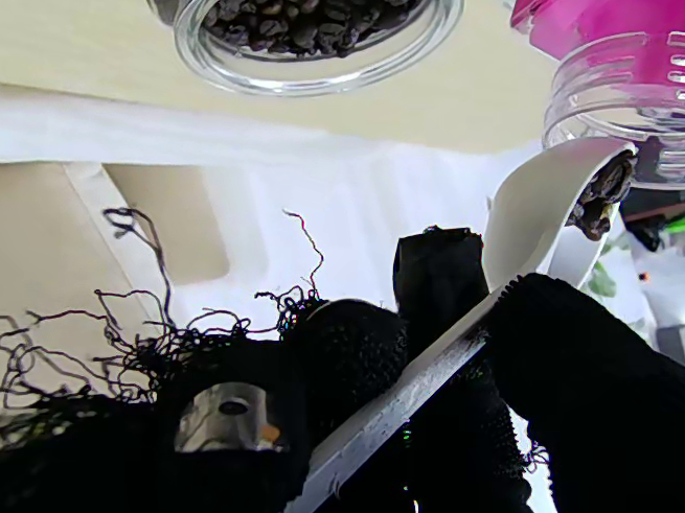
[request] how much deeper in the frame is the surface at (x=250, y=149) than the surface at (x=133, y=70)
[cm] Round it. Just the number.
[reply] 13
[request] Where along the depth axis is the surface at (x=261, y=363), counting from the camera (cm)? Round it. Just the number.
[reply] 8
[request] In terms of depth, which comes first from the camera: the surface at (x=154, y=68) or the surface at (x=440, y=196)?
[reply] surface at (x=154, y=68)
[request] Depth ordering question: the surface at (x=356, y=197) in front of the surface at (x=120, y=259) relative to the camera? Answer yes or no.
[reply] No
[request] Compute the norm of the vector from the surface at (x=120, y=259) to the surface at (x=154, y=68). [cm] Round it. Just the number.
[reply] 16
